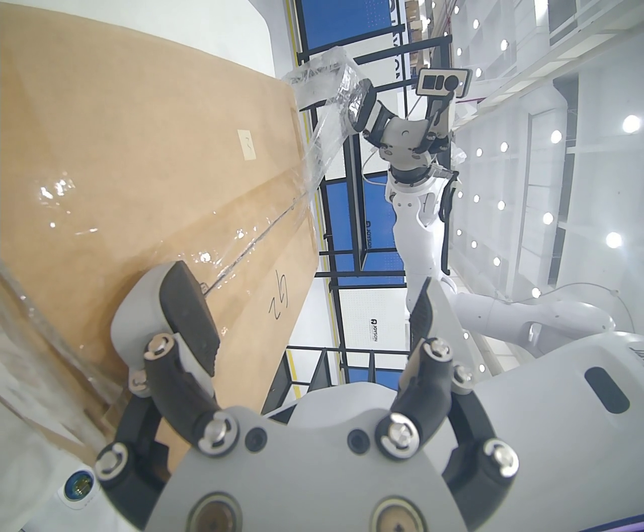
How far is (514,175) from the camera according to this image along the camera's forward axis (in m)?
4.158

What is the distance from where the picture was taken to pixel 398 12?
2283mm

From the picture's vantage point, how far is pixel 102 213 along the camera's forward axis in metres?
0.081

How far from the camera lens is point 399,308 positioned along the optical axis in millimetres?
3376

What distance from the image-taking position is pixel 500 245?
4485mm

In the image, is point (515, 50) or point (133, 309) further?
point (515, 50)

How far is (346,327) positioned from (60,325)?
3.826 metres

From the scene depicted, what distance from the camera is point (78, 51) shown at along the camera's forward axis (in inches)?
2.74

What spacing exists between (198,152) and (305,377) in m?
2.606

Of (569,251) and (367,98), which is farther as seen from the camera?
(569,251)

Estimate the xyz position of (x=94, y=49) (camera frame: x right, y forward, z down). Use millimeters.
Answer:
(-75, 75, -78)

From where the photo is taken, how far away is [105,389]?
0.080m

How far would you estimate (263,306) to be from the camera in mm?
198

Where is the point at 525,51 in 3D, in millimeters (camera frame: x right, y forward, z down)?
(3211, 3125, -3236)

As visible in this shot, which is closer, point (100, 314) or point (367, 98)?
point (100, 314)

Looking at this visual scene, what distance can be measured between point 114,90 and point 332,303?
141.84 inches
